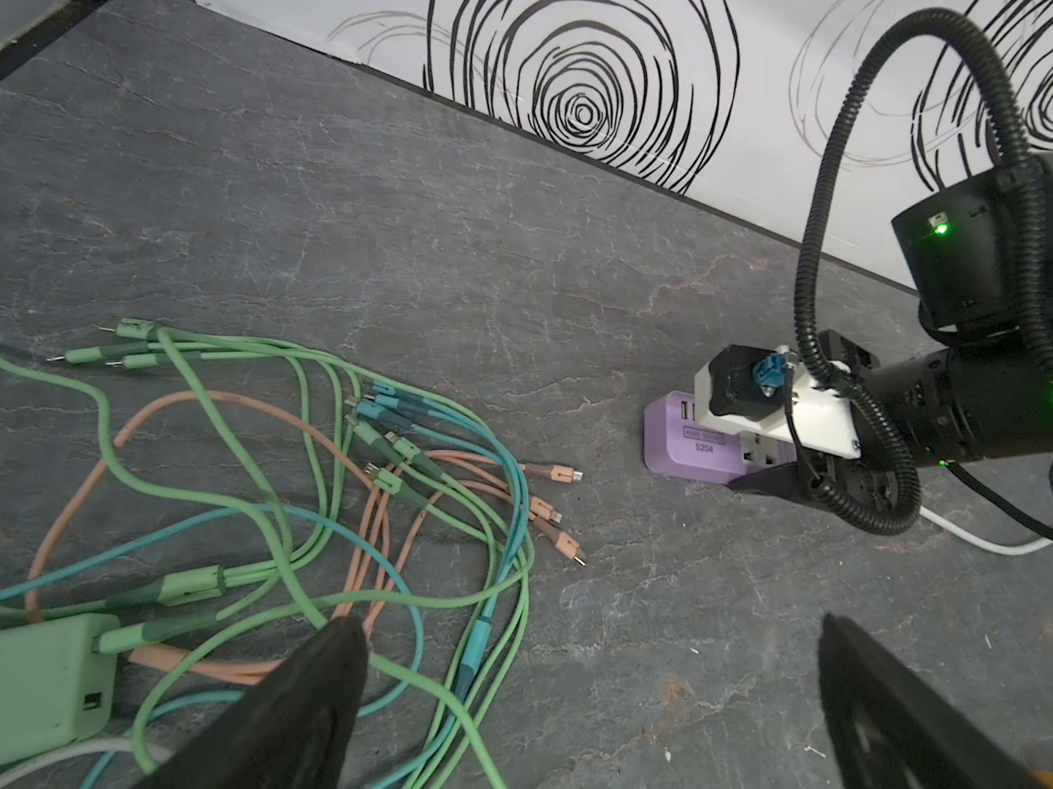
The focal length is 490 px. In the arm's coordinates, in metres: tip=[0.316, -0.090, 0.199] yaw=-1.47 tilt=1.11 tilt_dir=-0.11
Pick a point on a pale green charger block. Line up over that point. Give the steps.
Pale green charger block: at (25, 695)
Spot straight below the gripper: (434, 688)
Gap right in the picture ≈ -0.145 m
Gap up in the picture ≈ -0.003 m
Picture right, in the arm's axes = (cos(yaw), sin(yaw)) = (cos(-1.47), sin(-1.47)) = (0.101, -0.995)
Picture up, in the arm's axes = (-sin(yaw), cos(yaw)) = (0.995, 0.101)
Move = gap right × picture right + gap up × picture up = -0.145 × (0.101, -0.995) + (-0.003) × (0.995, 0.101) = (-0.018, 0.144) m
Target = tip + move = (0.316, -0.090) + (-0.018, 0.144) = (0.298, 0.054) m
Length of the move = √((-0.018)² + 0.144²) = 0.145 m
Lined up to begin with (within 0.02 m)? 0.145 ≥ 0.02, so no
